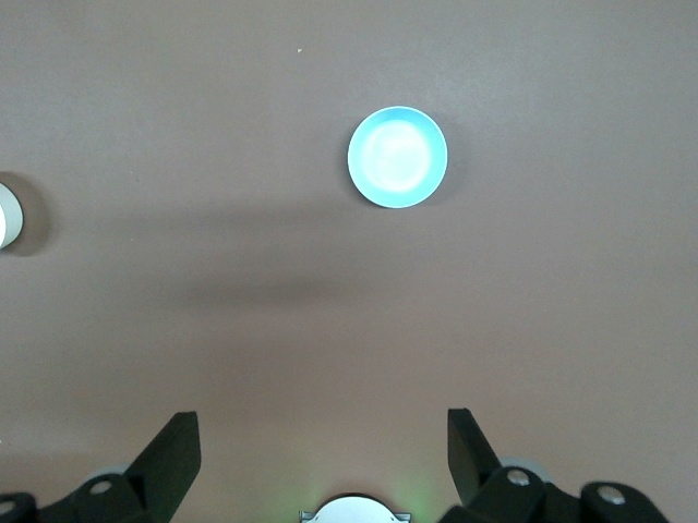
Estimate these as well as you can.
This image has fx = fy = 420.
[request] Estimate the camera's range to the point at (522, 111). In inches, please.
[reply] 20.6 inches
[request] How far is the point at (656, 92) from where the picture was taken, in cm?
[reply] 50.7 centimetres
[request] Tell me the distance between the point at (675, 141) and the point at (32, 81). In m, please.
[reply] 0.822 metres
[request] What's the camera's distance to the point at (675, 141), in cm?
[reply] 52.1 centimetres
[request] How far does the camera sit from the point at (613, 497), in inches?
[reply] 3.7 inches
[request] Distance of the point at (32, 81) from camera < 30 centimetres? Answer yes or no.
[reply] no
